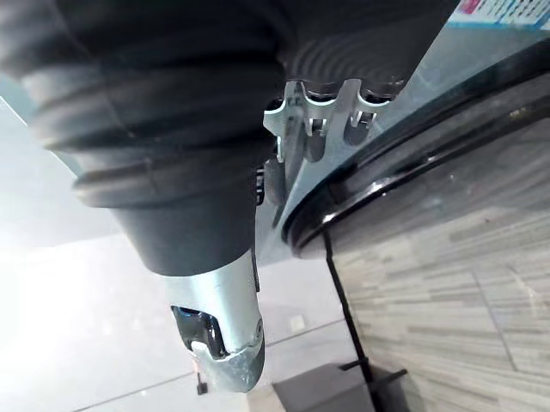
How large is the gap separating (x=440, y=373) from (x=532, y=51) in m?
1.25

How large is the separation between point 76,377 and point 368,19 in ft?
4.80

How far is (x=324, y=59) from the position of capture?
0.228ft

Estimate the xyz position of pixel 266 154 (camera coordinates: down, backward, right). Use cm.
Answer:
(-1.5, -6.3, 0.0)

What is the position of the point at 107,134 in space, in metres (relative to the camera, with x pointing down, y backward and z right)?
(-0.015, -0.046, -0.029)

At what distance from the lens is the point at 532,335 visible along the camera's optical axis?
0.67 m

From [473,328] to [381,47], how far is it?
107.6 centimetres

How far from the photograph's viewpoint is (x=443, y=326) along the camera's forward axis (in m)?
0.95

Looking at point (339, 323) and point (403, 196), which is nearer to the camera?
point (403, 196)

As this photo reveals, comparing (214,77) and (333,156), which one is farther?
(333,156)

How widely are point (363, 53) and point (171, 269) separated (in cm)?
7.6

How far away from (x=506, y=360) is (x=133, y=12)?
1.11 meters

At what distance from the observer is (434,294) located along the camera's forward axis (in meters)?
0.96

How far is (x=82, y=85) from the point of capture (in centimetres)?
4.3

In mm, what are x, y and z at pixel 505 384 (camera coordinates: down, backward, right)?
(512, -764, 720)

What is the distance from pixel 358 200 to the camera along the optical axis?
0.25m

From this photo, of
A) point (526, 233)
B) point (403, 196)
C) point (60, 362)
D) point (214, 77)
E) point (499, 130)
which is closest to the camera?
point (214, 77)

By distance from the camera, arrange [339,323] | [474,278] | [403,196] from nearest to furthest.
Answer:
[403,196] < [474,278] < [339,323]

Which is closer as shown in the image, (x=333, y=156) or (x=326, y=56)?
(x=326, y=56)

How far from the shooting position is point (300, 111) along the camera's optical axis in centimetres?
14.6

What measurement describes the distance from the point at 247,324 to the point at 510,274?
0.91m

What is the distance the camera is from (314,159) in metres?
0.20

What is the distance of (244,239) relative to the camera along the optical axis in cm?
6.6
